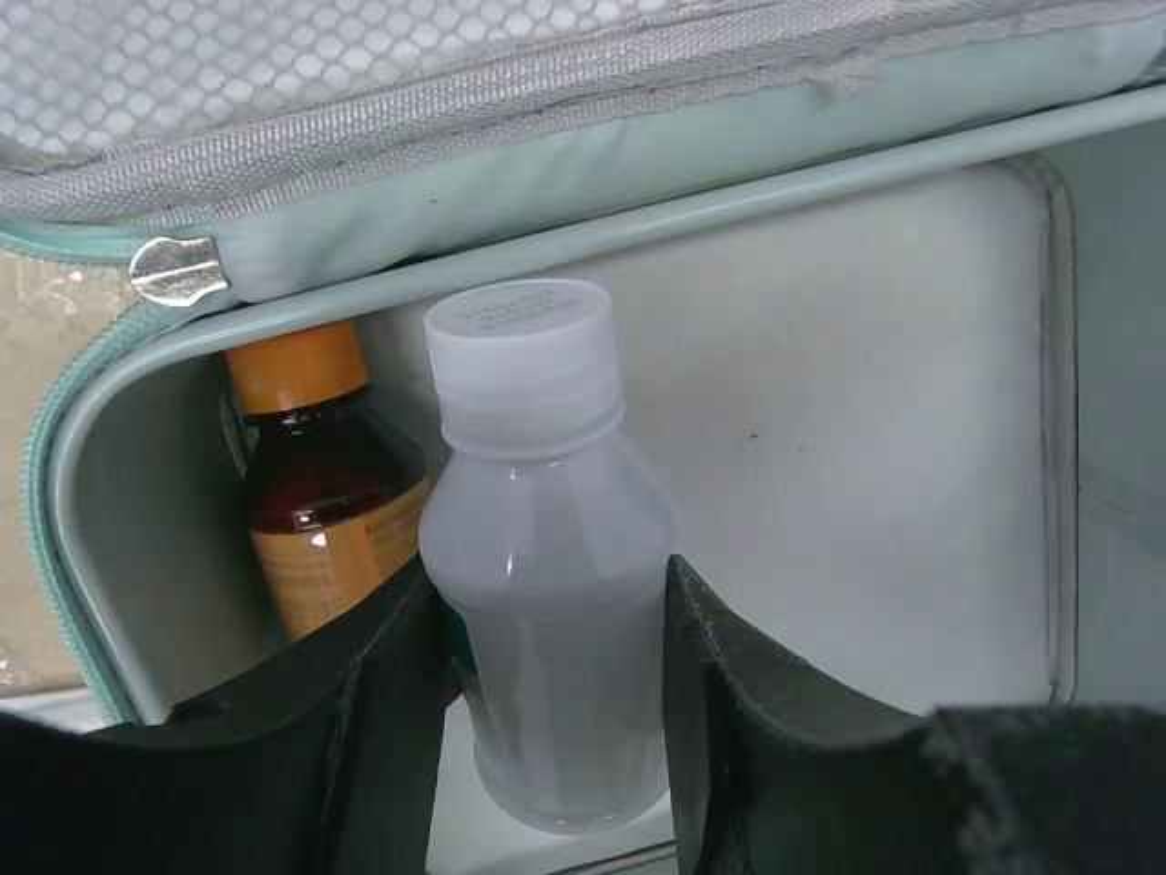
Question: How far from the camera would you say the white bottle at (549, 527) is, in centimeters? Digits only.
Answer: 11.0

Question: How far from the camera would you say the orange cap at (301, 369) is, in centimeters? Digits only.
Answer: 15.4

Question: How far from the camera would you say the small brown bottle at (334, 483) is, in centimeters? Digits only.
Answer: 15.9

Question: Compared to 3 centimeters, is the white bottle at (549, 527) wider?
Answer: Yes.

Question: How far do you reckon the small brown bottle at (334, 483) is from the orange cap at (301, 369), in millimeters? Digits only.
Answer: 26

